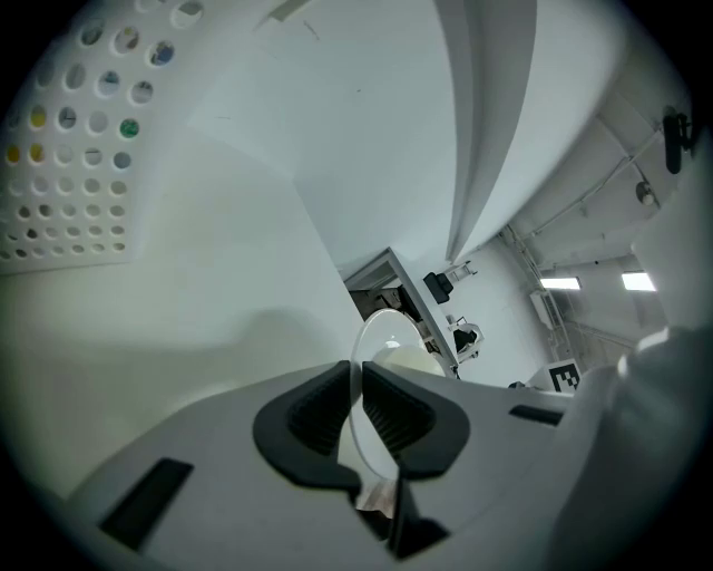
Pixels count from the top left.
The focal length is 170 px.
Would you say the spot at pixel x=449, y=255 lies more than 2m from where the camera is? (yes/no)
Yes

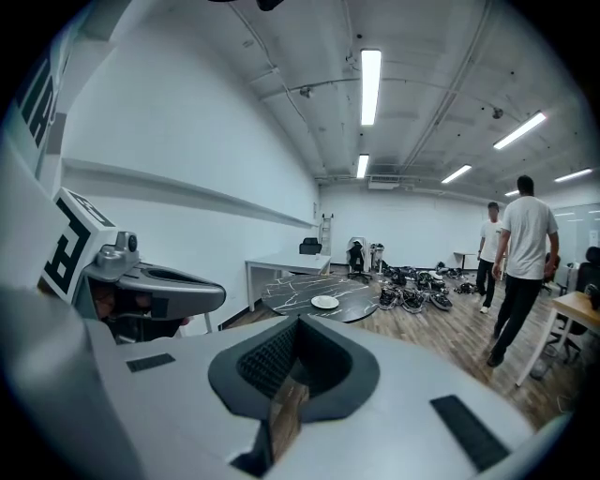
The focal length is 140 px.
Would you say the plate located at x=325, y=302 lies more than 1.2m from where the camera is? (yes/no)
No

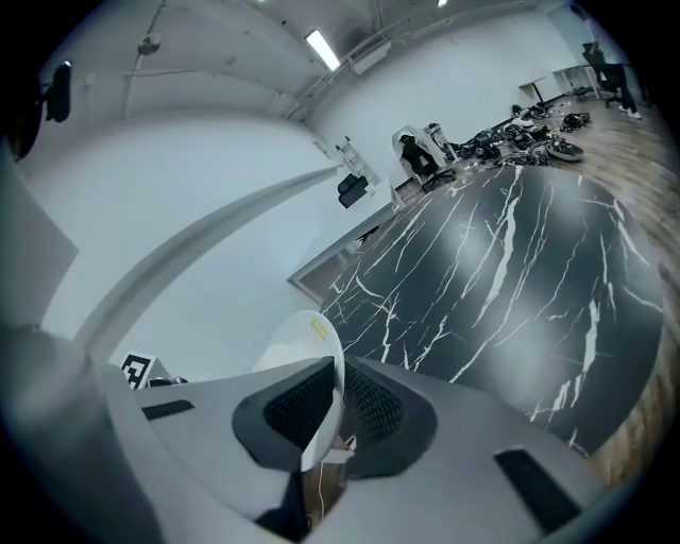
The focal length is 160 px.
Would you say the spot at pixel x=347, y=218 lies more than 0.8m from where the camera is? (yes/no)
Yes

